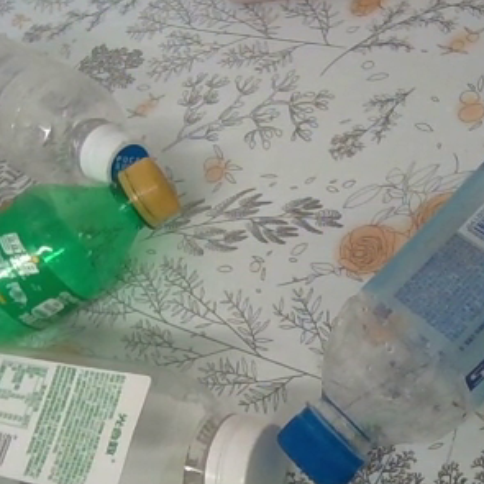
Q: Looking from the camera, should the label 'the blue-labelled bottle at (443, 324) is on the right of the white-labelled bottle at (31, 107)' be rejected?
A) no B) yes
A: A) no
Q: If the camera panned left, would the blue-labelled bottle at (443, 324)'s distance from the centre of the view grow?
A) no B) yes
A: B) yes
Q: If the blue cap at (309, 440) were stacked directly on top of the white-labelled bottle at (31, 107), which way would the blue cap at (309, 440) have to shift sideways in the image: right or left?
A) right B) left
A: B) left
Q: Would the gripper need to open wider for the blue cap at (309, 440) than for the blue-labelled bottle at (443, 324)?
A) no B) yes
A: A) no
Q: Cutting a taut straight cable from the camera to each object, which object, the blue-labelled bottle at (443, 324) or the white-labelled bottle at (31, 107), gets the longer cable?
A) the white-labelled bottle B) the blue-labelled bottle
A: A) the white-labelled bottle
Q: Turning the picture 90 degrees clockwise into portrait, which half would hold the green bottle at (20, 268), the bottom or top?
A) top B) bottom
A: A) top
